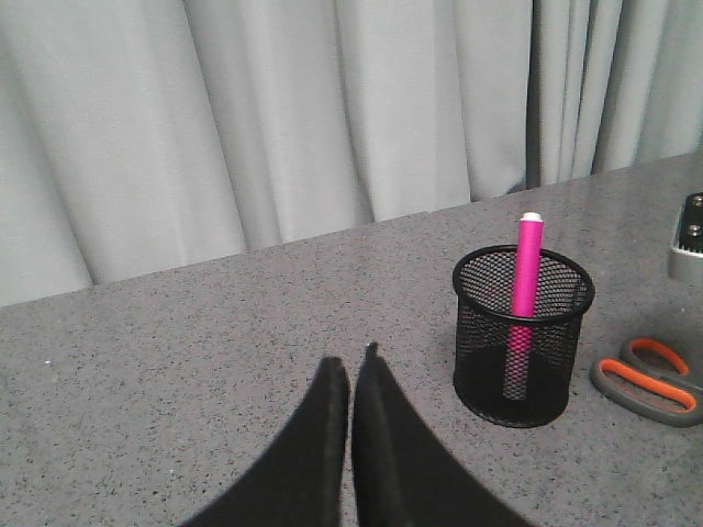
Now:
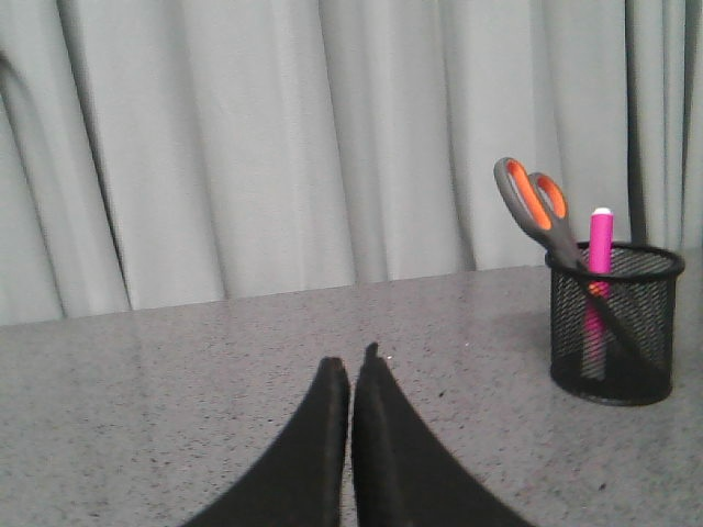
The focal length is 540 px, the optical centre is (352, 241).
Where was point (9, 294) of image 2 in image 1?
out of view
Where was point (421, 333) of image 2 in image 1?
[319, 328]
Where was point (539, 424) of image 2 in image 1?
hidden
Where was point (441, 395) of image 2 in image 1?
hidden
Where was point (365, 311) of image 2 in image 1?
[257, 296]
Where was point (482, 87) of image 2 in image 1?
[376, 19]
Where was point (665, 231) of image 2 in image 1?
[558, 159]
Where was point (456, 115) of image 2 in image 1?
[347, 51]
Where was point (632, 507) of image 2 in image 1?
out of view
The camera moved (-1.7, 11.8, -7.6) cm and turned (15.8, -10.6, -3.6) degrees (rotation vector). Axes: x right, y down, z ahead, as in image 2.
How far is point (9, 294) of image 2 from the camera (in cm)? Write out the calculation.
In image 1: out of view, so can't triangulate
Depth by eye ≈ 60.3 cm
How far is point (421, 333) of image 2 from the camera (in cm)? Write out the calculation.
In image 1: (319, 328)
Lens distortion: small
Corrected for the turn = (319, 328) rotated by (-15.8, 10.6, 3.6) degrees = (410, 494)
Shift in y = 494 − 333 = 161 px
Pixels from centre = 494 − 241 = 253 px
Depth = (focal length × move down − pixels from centre × move ahead) ÷ shift = (540 × 11.8 − 253 × (-7.6)) ÷ 161 = (6372 − (-1922.8)) ÷ 161 = 8294.8 ÷ 161 = 51.5 cm
